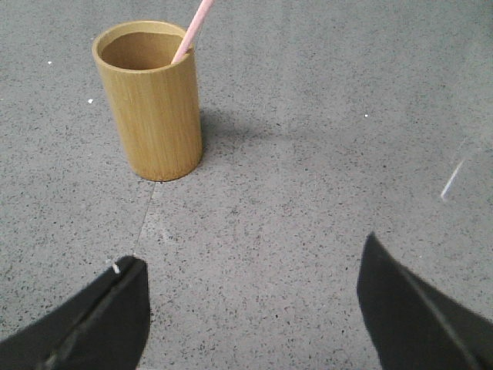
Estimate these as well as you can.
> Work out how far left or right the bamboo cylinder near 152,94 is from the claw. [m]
Left 0.078 m.
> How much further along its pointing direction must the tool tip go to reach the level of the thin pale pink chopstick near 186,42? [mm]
221 mm.
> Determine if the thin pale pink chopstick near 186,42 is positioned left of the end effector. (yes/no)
Yes.
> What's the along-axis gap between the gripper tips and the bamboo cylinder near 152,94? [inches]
8.3 in.
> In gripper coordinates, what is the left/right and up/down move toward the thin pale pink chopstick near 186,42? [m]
Left 0.051 m and up 0.064 m.
